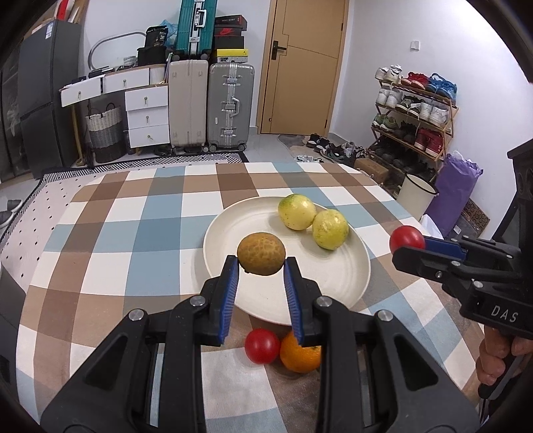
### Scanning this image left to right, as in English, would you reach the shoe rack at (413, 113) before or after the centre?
after

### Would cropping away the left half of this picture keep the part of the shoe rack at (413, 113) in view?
yes

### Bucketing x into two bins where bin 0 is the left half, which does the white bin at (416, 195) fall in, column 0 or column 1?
column 1

